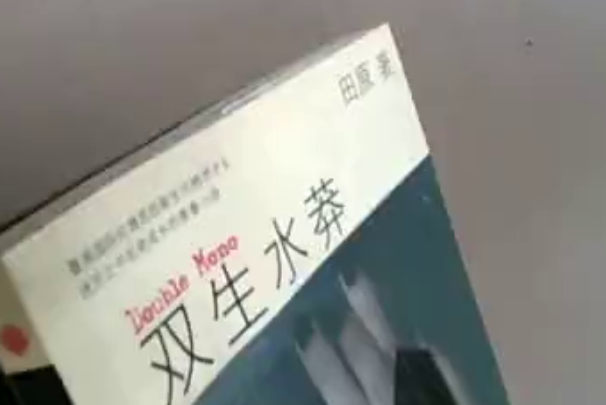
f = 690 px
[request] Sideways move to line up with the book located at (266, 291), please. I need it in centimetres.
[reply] right: 1.2 cm
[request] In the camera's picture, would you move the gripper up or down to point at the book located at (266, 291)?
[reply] up
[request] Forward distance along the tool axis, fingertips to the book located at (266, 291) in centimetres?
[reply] 1.5 cm
